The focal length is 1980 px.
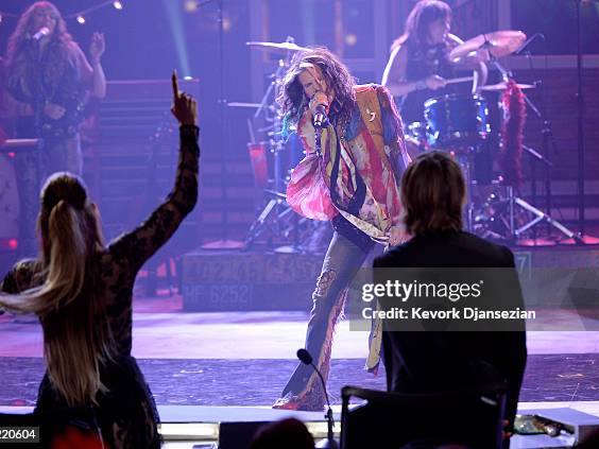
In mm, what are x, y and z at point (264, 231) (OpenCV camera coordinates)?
(-400, 86, 22983)

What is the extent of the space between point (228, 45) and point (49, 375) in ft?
72.2

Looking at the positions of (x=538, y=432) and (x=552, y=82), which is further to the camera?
(x=552, y=82)

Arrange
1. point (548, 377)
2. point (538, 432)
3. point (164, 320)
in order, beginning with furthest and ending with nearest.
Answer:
point (164, 320) → point (548, 377) → point (538, 432)

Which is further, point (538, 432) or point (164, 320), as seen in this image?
point (164, 320)

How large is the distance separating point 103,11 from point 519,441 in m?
19.2

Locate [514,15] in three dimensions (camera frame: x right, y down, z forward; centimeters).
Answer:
(289, -281, 2667)

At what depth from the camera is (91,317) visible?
6.31 meters

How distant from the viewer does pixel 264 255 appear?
2051cm

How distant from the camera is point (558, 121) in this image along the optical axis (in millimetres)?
26390

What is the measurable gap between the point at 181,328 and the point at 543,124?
6.10 metres

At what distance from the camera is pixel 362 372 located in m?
13.7

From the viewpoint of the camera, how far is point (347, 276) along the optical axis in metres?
11.0

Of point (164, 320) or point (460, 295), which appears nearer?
point (460, 295)

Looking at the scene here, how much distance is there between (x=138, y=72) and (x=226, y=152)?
1.81 metres

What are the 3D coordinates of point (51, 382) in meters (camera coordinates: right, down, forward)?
(-0.81, 0.52, 6.47)

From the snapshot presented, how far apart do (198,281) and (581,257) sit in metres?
3.98

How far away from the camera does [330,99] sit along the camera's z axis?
1077 cm

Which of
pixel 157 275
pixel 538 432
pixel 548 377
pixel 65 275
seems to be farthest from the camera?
pixel 157 275

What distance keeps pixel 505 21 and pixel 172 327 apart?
945 centimetres

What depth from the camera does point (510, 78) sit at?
21025 millimetres

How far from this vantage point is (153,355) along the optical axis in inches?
605

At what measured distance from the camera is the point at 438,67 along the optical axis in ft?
71.7
